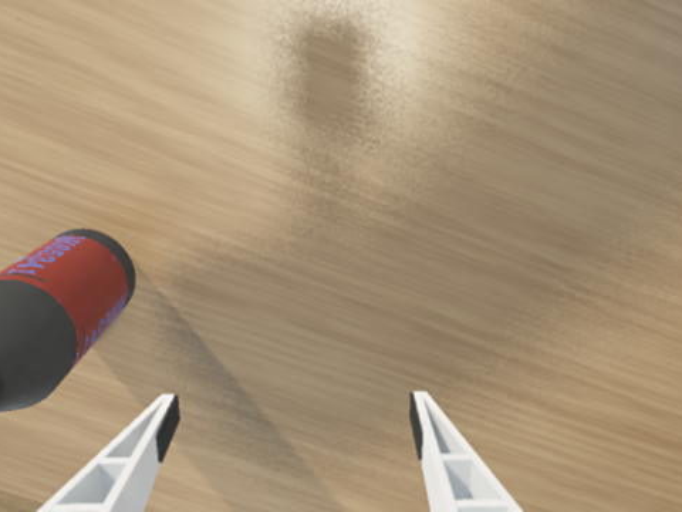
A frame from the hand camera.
From the viewpoint of this photo, the bottle located at (x=16, y=336) is 250 mm away.
Seen from the camera, the surface at (x=631, y=448) lies at a depth of 393 mm.
From the lens, the surface at (x=539, y=152) is about 342 mm away.
Measured from the camera, the surface at (x=161, y=265) is 359 mm away.
Measured from the camera, the surface at (x=110, y=86) is 331 mm away.
